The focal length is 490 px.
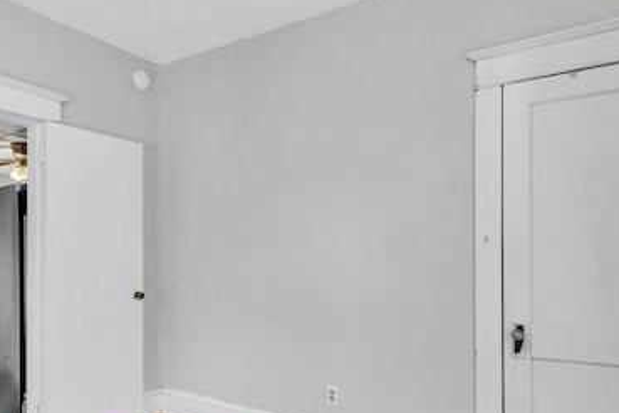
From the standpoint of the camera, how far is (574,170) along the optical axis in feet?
8.66

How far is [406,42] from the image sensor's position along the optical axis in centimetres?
306

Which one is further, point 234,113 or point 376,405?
point 234,113

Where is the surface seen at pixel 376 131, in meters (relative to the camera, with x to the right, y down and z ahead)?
(0.37, -0.43, 3.09)

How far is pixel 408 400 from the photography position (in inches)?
112

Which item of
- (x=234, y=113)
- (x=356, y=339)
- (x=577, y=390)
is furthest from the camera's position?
(x=234, y=113)

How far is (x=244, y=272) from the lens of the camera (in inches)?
136

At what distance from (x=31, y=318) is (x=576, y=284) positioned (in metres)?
3.07

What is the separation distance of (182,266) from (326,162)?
1.40 metres

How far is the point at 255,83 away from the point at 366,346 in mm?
1921

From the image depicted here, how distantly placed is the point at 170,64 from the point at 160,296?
1844 millimetres

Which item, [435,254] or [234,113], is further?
[234,113]

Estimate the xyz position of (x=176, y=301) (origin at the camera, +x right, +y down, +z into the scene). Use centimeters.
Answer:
(-105, 75, 373)

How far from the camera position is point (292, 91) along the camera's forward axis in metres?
3.39

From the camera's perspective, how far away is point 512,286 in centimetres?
270

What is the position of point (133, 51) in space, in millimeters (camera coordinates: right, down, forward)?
(-1329, -1156, 3667)

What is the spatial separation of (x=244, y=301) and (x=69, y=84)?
189 cm

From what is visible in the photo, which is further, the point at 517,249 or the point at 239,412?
the point at 239,412

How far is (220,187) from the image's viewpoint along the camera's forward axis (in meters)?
3.61

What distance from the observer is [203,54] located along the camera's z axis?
3779 millimetres

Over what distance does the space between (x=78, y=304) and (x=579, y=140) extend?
9.71ft

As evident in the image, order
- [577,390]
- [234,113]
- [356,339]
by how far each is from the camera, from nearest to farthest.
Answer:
[577,390] < [356,339] < [234,113]

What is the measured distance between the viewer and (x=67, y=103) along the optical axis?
3172 mm
